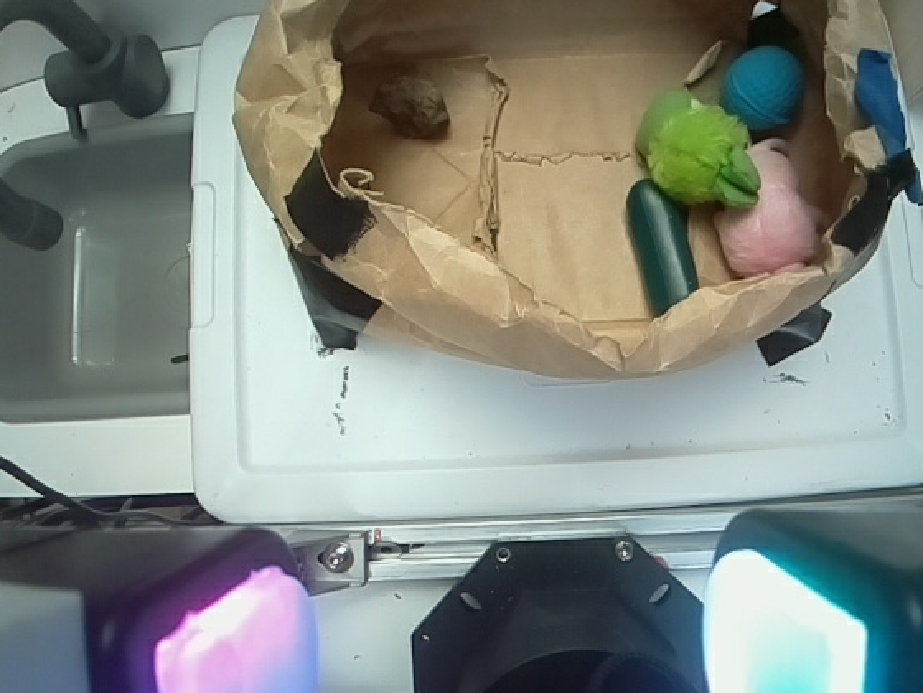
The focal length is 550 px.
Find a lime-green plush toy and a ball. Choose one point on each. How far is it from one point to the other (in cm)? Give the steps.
Lime-green plush toy: pixel (699, 149), depth ≈ 24.1 cm
Ball: pixel (765, 86), depth ≈ 25.8 cm
Difference in the image plane ≈ 5.8 cm
Depth difference = 25.8 − 24.1 = 1.7 cm
Straight-line distance = √(difference in the image plane² + depth difference²) = √(5.8² + 1.7²) = 6.0 cm
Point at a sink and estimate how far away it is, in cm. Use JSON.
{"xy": [91, 294], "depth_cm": 32.6}
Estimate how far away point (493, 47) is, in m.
0.30
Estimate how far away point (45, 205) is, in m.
0.33
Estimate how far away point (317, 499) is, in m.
0.28
